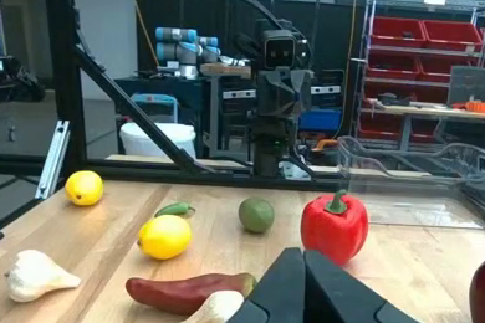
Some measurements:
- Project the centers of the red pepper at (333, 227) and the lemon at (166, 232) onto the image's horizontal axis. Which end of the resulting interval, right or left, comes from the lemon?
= left
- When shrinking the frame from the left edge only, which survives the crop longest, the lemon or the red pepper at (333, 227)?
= the red pepper
